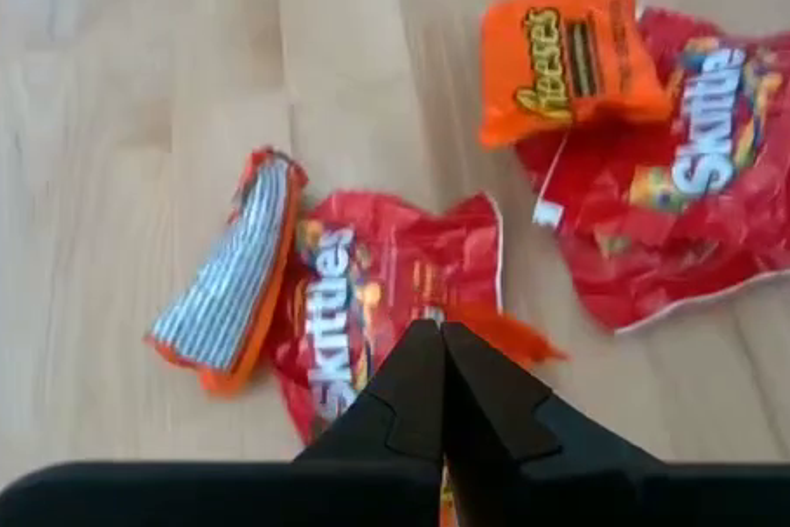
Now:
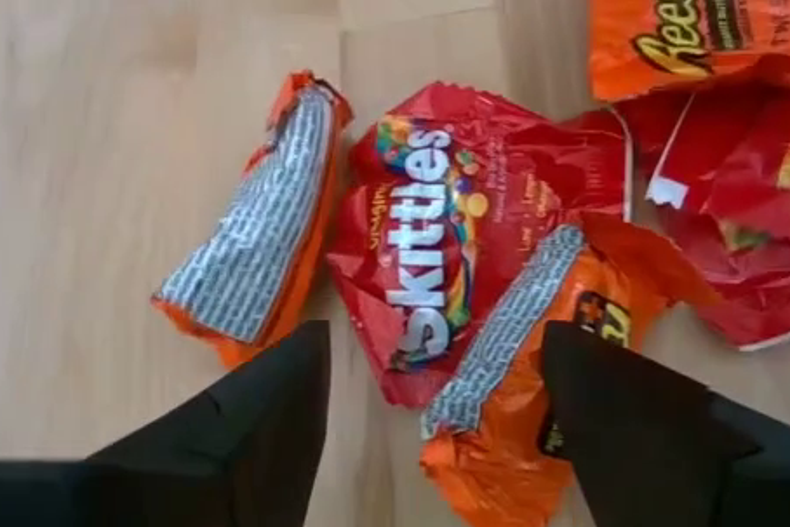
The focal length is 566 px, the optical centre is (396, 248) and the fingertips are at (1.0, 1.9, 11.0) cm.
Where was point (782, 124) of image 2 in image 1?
[631, 151]
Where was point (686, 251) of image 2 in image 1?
[568, 259]
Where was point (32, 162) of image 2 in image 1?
[41, 236]
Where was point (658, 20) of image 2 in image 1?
[534, 74]
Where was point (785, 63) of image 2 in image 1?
[622, 108]
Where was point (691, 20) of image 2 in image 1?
[559, 72]
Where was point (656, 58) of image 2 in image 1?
[532, 106]
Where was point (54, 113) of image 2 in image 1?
[56, 193]
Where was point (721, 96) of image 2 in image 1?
[588, 131]
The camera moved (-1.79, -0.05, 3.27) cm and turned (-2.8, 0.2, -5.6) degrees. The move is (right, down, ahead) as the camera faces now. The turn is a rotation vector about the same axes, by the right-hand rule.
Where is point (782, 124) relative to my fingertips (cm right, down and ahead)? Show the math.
In image 1: (631, 151)
Lens distortion: small
Corrected for the turn = (631, 151) rotated by (2.8, -0.2, 5.6) degrees = (640, 146)
Disparity in x = 640 - 782 = -142 px
Pixels from centre = 640 - 396 = 244 px
Depth = (focal length * move right - pixels from centre * move ahead) / disparity = (566 * (-1.79) - 244 * 3.27) / (-142) = (-1013.14 - 797.88) / (-142) = -1811.02 / (-142) = 12.8 cm
Right of the camera = (x - centre x) * depth / focal length = (782 - 396) * 12.8 / 566 = 8.7 cm
Down from the camera = (y - centre y) * depth / focal length = (124 - 248) * 12.8 / 566 = -2.8 cm
From the fingertips = (right, down, depth) - fingertips = (8.7, -2.8, 12.8) - (1.0, 1.9, 11.0) = (7.7, -4.7, 1.8) cm
Would closing now pinch that exact spot? no
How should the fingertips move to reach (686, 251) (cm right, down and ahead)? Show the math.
In image 1: (568, 259)
Lens distortion: small
Corrected for the turn = (568, 259) rotated by (2.8, -0.2, 5.6) degrees = (565, 248)
Disparity in x = 565 - 686 = -121 px
Pixels from centre = 565 - 396 = 169 px
Depth = (focal length * move right - pixels from centre * move ahead) / disparity = (566 * (-1.79) - 169 * 3.27) / (-121) = (-1013.14 - 552.63) / (-121) = -1565.77 / (-121) = 12.9 cm
Right of the camera = (x - centre x) * depth / focal length = (686 - 396) * 12.9 / 566 = 6.6 cm
Down from the camera = (y - centre y) * depth / focal length = (251 - 248) * 12.9 / 566 = 0.1 cm
From the fingertips = (right, down, depth) - fingertips = (6.6, 0.1, 12.9) - (1.0, 1.9, 11.0) = (5.6, -1.8, 1.9) cm
Would closing now pinch that exact spot? no
